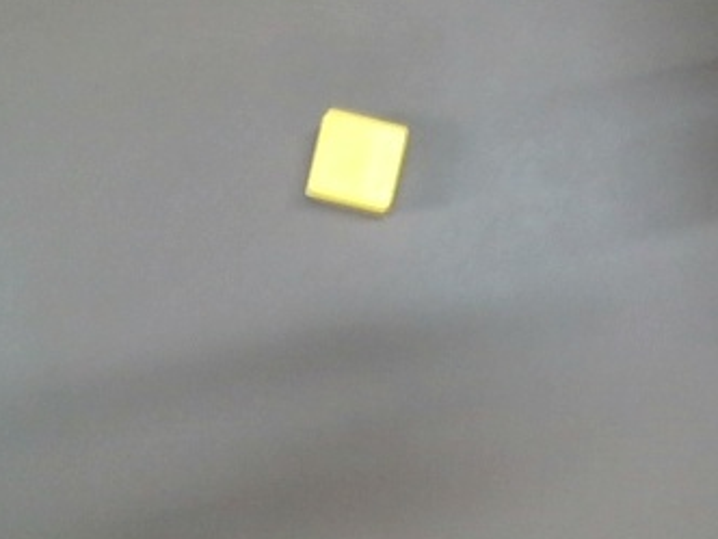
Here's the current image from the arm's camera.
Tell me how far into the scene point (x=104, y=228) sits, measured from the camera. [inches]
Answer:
About 22.1 inches from the camera.
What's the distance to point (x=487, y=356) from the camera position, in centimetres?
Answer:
Around 54.2 centimetres.
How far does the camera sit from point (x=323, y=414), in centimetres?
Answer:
Estimated at 55.0 centimetres.
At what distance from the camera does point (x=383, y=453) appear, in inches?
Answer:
I'd say 21.5 inches.
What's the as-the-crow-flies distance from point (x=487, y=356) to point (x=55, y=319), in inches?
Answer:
Roughly 11.1 inches in a straight line.
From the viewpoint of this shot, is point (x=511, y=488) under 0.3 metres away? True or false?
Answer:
False.
